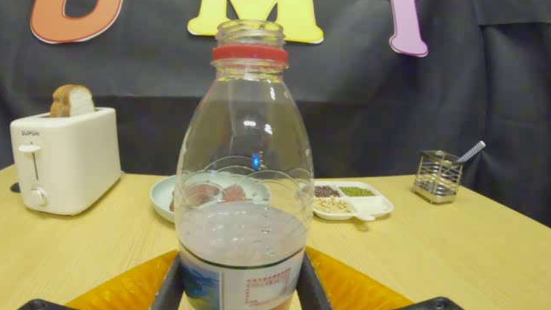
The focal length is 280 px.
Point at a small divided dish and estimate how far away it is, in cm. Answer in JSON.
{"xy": [370, 206], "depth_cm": 41.3}
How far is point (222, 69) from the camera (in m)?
0.11
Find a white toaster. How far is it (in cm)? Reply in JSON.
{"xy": [64, 146], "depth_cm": 32.5}
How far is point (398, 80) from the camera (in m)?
0.71
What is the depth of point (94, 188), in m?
0.40
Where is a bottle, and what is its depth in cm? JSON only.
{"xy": [243, 191], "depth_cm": 10.3}
